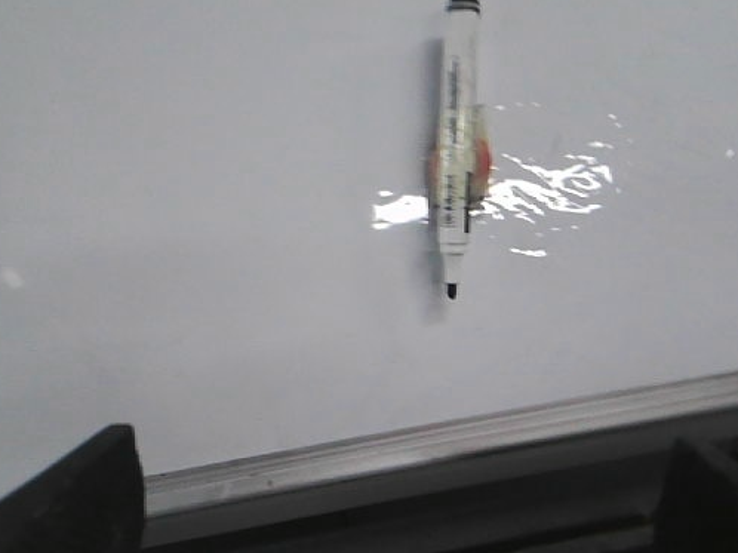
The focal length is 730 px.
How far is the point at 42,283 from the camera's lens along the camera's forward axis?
33.7cm

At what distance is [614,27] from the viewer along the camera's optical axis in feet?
1.131

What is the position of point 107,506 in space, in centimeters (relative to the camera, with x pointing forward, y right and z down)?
(9.8, -3.4, 3.0)

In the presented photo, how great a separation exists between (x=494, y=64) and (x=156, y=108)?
0.157 m

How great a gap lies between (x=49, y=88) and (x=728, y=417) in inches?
14.15

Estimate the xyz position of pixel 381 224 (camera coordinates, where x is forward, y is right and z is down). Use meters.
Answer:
(0.344, 0.006, -0.024)

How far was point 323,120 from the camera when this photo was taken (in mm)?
339

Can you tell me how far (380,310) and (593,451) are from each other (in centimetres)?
13.4

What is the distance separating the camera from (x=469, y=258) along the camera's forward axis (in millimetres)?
347

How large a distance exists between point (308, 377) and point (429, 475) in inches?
3.01

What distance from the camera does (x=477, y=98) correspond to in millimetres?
343

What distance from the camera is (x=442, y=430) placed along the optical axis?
1.153 ft

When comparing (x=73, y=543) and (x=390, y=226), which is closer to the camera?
(x=73, y=543)

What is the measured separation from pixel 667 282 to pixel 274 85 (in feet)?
0.692

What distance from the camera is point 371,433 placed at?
0.350m

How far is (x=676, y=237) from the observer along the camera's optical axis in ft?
1.159

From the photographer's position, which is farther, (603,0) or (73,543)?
(603,0)

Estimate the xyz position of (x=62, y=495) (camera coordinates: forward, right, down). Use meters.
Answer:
(0.092, -0.037, 0.027)

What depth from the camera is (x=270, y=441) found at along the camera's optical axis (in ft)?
1.140

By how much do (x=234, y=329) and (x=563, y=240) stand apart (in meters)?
0.162
